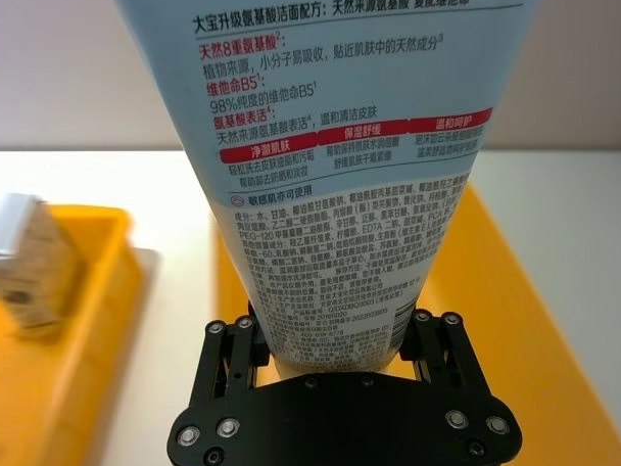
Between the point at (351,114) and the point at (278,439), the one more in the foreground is the point at (351,114).
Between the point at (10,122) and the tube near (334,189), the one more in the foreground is the tube near (334,189).
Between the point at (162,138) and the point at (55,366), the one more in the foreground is the point at (55,366).
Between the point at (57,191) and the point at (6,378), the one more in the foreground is the point at (6,378).
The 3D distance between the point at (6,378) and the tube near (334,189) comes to 36.3 centimetres.
